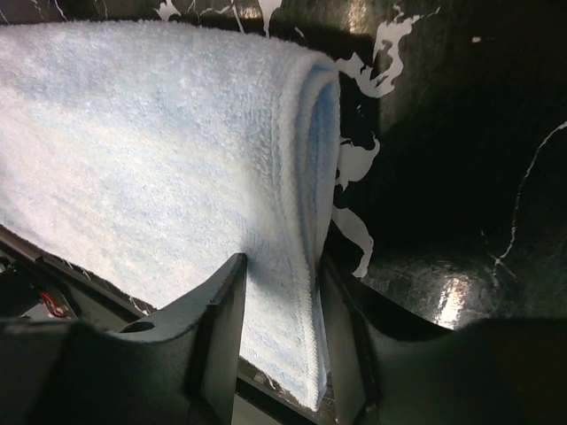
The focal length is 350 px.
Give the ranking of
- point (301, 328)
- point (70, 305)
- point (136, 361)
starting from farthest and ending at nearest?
1. point (70, 305)
2. point (301, 328)
3. point (136, 361)

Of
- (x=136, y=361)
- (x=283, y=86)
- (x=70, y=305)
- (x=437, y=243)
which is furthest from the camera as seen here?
(x=70, y=305)

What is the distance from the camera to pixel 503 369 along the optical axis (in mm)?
31

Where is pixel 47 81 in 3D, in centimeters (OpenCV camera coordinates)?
(-11.3, -6.4, 16.1)

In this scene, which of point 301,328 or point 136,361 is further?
point 301,328

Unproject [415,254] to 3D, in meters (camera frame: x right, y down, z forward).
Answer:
(0.046, 0.014, 0.125)

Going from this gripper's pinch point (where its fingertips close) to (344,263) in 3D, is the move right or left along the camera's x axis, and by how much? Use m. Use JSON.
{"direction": "right", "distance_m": 0.026}

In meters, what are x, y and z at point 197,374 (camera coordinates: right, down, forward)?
(-0.017, 0.030, 0.067)

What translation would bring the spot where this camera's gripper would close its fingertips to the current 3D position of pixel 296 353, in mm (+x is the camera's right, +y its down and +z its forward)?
(6, 42, 6)

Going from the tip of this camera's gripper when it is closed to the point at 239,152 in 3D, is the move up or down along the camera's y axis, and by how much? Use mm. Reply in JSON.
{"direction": "up", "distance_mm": 40}

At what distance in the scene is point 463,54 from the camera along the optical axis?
8.6 centimetres

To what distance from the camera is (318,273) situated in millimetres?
132

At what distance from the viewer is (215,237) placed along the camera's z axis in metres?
0.153

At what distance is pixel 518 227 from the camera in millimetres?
100

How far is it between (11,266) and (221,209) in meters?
0.482

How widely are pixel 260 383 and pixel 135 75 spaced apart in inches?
8.87

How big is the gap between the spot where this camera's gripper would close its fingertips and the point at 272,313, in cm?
2.4

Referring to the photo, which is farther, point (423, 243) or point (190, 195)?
point (190, 195)

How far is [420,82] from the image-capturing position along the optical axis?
3.72 inches

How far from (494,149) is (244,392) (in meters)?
0.275

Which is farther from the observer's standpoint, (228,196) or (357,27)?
(228,196)

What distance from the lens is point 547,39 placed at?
0.076 m

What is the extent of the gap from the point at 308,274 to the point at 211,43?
0.084 m

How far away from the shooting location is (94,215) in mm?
222

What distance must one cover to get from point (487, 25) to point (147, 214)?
0.163 m

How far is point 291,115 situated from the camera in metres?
0.096

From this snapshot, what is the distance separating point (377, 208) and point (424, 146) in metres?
0.028
